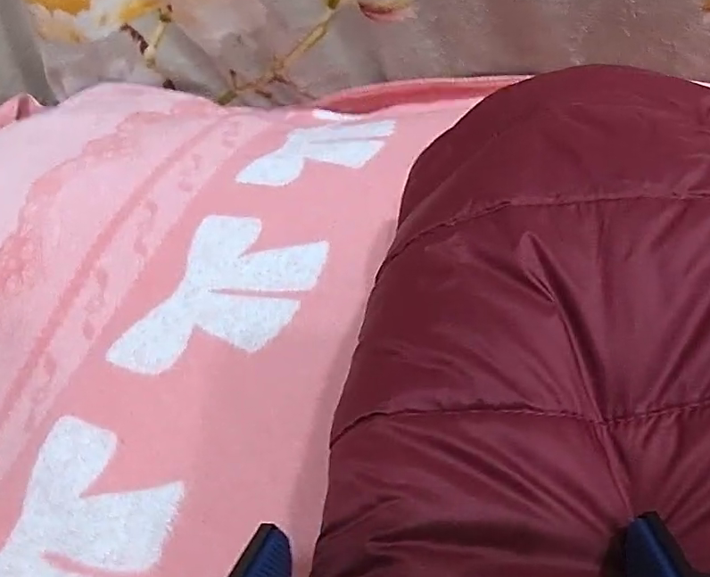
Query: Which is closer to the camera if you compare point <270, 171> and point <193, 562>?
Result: point <193, 562>
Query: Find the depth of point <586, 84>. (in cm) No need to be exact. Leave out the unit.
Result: 19
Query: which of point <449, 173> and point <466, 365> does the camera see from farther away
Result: point <449, 173>
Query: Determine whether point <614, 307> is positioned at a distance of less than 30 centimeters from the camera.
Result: yes
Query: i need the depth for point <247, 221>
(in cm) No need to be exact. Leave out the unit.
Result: 32
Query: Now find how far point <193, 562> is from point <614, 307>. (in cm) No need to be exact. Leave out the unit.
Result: 15
